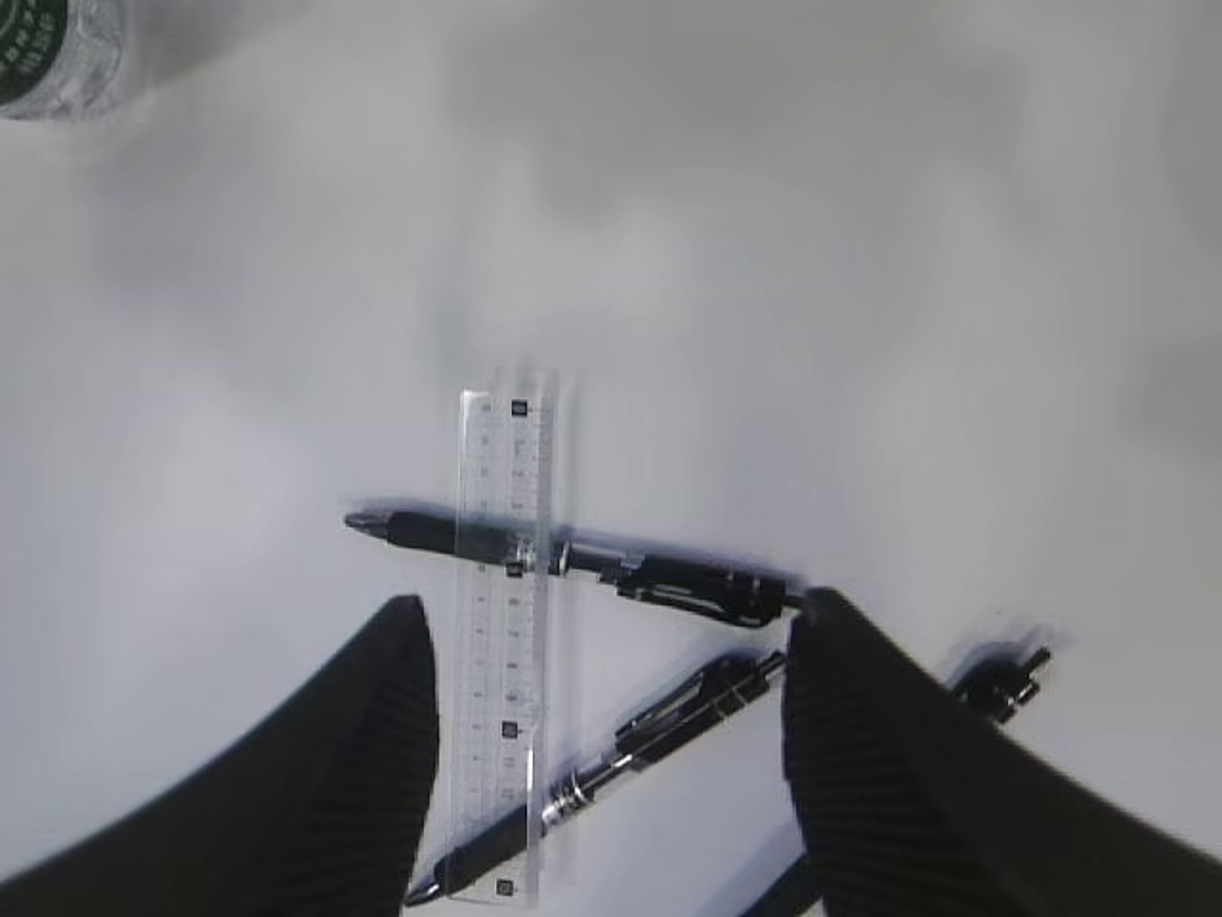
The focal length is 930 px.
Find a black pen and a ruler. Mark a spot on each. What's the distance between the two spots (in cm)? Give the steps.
Black pen: pixel (728, 593), depth ≈ 27.8 cm
Ruler: pixel (499, 768), depth ≈ 30.3 cm
Difference across the image ≈ 9.3 cm
Depth difference = 30.3 − 27.8 = 2.5 cm
Total distance = √(difference across the image² + depth difference²) = √(9.3² + 2.5²) = 9.6 cm
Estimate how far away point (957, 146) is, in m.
0.268
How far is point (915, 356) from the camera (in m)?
0.272
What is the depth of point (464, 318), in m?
0.297
